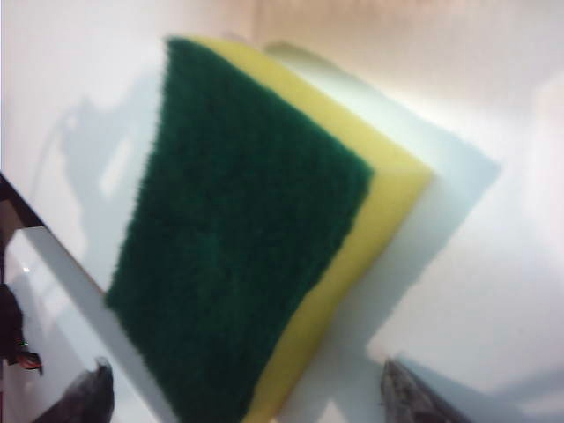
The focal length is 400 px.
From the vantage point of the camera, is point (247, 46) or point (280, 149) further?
point (247, 46)

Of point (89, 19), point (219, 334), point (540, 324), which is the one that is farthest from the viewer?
point (89, 19)

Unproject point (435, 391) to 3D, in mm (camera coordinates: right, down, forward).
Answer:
(35, 42, 94)

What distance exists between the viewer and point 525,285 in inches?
3.08

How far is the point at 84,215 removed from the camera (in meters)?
0.230

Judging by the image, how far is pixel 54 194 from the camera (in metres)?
0.261

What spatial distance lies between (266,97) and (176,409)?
9.6cm

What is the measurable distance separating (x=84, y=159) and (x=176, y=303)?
139 mm

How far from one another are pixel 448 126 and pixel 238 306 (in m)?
0.064

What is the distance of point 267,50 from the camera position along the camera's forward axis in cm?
11.9

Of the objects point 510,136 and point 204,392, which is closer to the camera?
point 510,136

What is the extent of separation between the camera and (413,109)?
3.54 inches

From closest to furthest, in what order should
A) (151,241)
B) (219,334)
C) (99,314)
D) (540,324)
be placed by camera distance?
(540,324)
(219,334)
(151,241)
(99,314)

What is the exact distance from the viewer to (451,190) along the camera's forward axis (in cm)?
8.6

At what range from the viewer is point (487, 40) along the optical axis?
3.09 inches

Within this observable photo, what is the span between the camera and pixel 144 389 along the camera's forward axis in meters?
0.232

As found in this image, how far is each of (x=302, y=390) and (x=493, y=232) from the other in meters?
0.077

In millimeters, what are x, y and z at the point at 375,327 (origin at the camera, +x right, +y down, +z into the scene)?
(23, 30, 103)

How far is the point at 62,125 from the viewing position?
23.8 cm

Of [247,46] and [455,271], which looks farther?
[247,46]

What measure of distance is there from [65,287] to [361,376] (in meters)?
0.270

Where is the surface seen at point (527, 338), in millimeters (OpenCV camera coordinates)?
(47, 25, 79)
